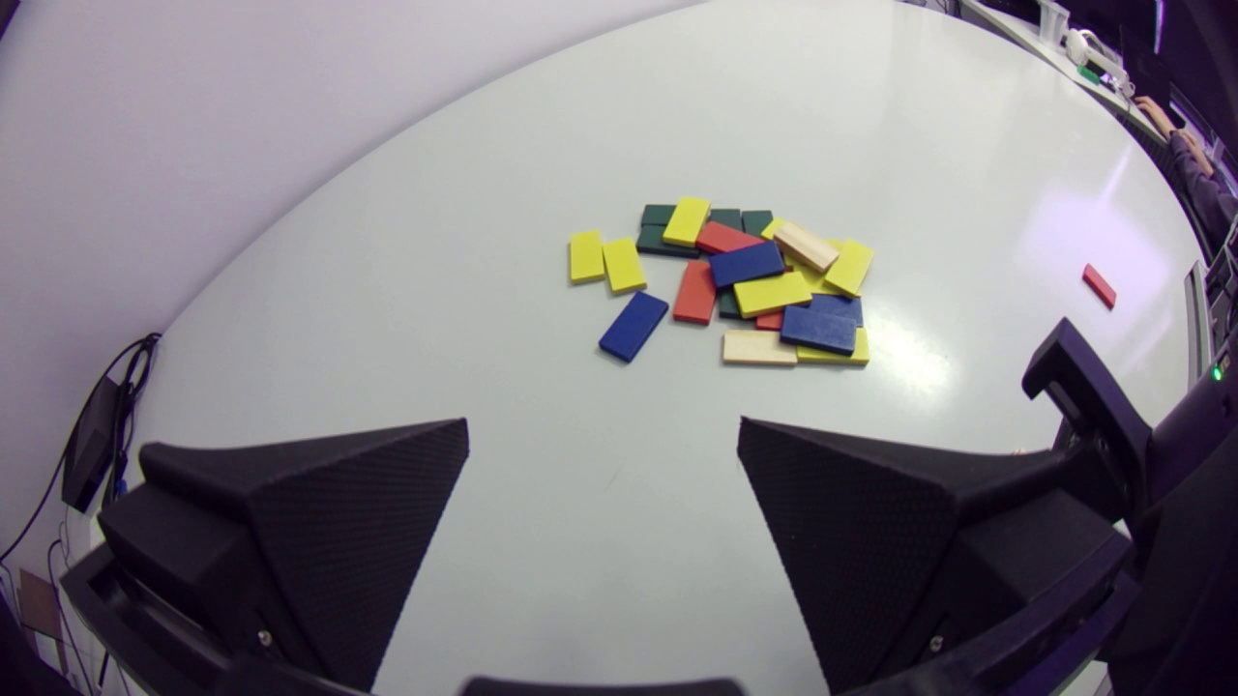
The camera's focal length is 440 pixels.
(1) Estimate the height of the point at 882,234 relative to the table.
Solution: 0.0 in
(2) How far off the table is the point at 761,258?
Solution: 0.7 in
